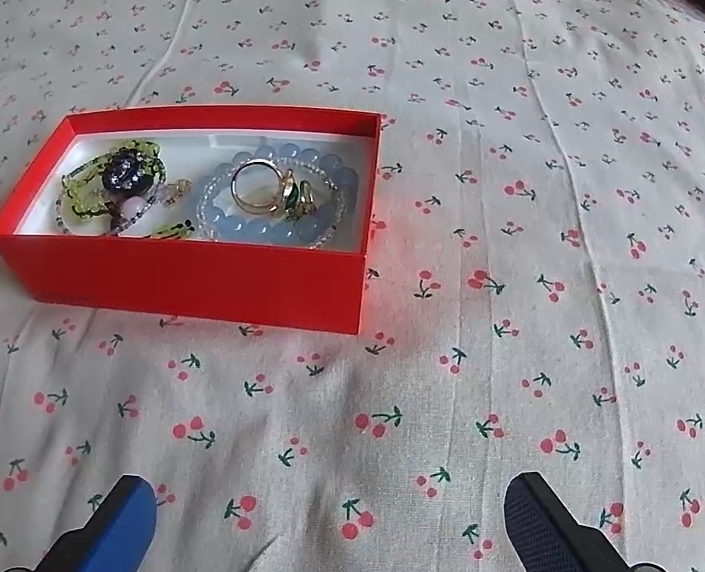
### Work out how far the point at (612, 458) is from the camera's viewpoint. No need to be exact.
About 0.18 metres.

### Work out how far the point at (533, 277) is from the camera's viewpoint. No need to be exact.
About 0.23 metres.

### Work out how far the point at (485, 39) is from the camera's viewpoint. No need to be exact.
About 0.36 metres.

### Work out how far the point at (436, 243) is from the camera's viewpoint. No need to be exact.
About 0.25 metres.

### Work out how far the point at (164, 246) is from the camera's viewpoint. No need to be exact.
About 0.18 metres.

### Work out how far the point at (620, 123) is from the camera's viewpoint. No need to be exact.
About 0.32 metres.

